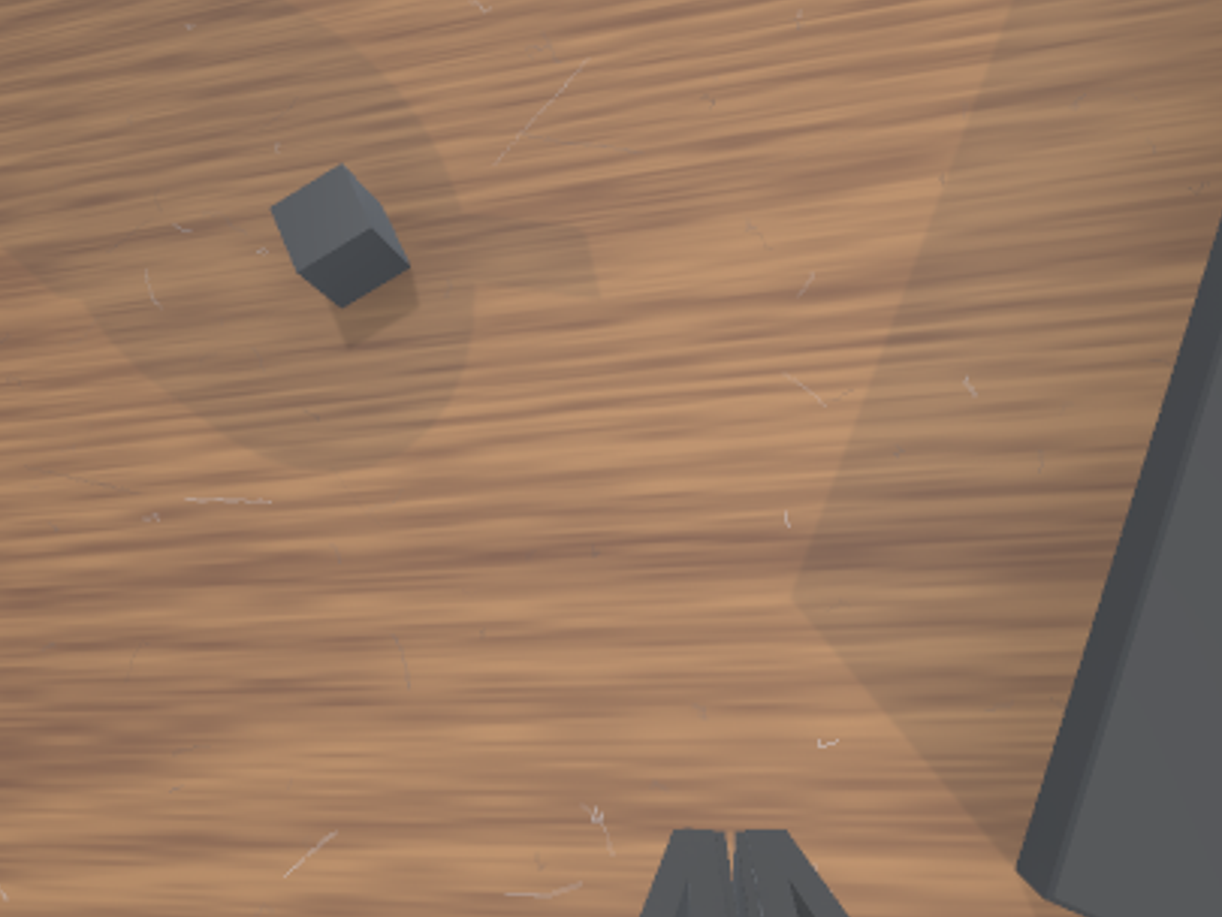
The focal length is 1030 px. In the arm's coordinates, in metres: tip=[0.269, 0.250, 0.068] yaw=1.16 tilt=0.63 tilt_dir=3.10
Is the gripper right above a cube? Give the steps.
Cube: pixel (339, 236)
Spot straight below the gripper: (807, 819)
Offset right in the image ≈ -0.094 m
Offset up in the image ≈ 0.120 m
Image right, in the arm's axes = (cos(yaw), sin(yaw)) = (cos(1.16), sin(1.16)) = (0.399, 0.917)
Image up, in the arm's axes = (-sin(yaw), cos(yaw)) = (-0.917, 0.399)
Move = offset right * image right + offset up * image up = -0.094 * (0.399, 0.917) + 0.120 * (-0.917, 0.399) = (-0.148, -0.038) m
Goal = tip + move = (0.269, 0.250) + (-0.148, -0.038) = (0.121, 0.212) m
Distance to move = sqrt((-0.148)^2 + (-0.038)^2) = 0.153 m
Lined up (within 0.02 m)? 0.153 >= 0.02, so no
